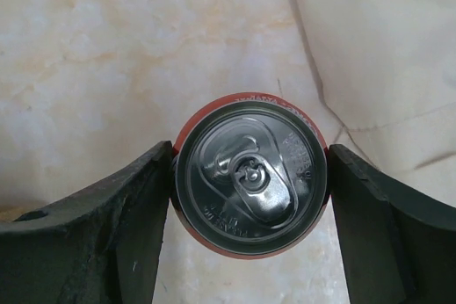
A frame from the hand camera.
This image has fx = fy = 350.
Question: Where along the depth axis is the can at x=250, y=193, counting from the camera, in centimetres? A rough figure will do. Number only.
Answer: 13

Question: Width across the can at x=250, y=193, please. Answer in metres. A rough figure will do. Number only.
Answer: 0.06

